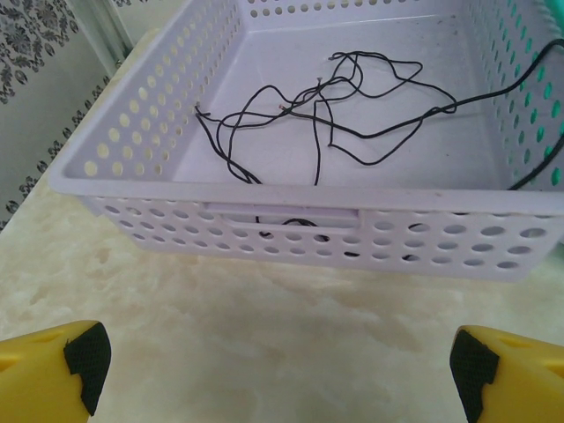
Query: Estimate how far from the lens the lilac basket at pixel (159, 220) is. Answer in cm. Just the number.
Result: 19.3
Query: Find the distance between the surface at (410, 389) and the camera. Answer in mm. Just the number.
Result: 162
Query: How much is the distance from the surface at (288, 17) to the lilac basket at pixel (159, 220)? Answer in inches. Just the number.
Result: 12.4
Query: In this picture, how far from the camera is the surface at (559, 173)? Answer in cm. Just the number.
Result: 14.8
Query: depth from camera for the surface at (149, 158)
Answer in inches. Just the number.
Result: 9.9
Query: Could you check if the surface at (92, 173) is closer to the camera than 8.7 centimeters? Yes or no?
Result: no
